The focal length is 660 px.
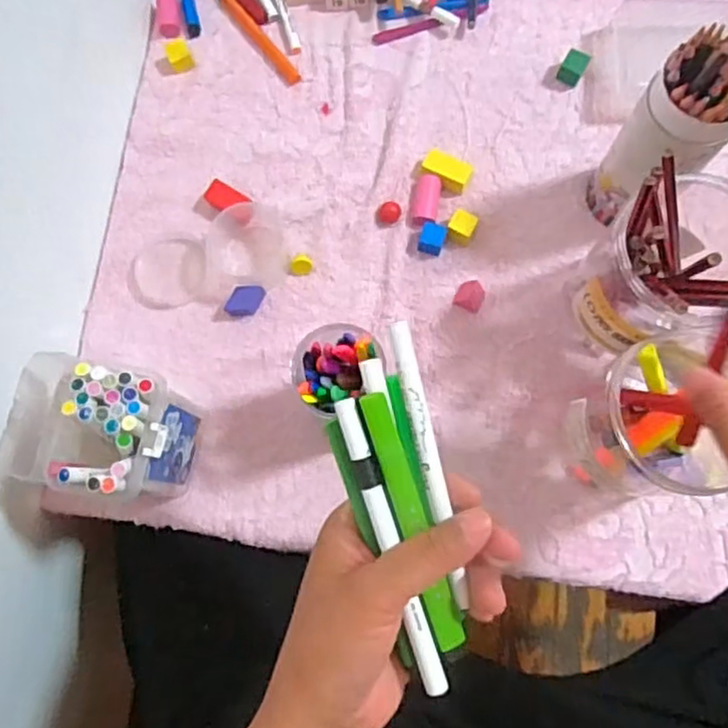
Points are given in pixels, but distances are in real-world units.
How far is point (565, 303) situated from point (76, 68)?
0.437 m

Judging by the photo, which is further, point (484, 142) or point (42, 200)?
point (484, 142)

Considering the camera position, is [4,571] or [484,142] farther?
[484,142]

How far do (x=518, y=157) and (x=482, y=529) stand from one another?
391 mm

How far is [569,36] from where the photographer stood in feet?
1.957

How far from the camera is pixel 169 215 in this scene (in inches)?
22.98

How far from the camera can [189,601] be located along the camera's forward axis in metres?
0.580

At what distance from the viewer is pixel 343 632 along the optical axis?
28.2 cm

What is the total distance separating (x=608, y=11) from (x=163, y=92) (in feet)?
1.376

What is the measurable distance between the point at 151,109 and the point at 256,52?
11.2 centimetres

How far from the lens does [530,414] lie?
1.725 ft

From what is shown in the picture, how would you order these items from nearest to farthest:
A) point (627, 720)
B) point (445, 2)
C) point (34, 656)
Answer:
point (627, 720) → point (34, 656) → point (445, 2)

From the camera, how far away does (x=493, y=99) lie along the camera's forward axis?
0.589m

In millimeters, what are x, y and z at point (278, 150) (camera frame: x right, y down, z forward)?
(-77, -193, 592)

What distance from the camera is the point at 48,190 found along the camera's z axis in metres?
0.496

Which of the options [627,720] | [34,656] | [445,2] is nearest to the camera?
[627,720]

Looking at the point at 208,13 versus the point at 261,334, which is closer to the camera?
the point at 261,334

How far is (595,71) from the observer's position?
0.587 m

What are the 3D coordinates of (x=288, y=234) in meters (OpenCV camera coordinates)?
(-0.066, -0.113, 0.571)

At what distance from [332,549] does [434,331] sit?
0.874 feet

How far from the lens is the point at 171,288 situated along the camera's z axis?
567 mm

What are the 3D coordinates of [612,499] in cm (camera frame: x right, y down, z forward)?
(18.7, 10.2, 51.2)

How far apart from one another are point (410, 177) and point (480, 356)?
169 mm
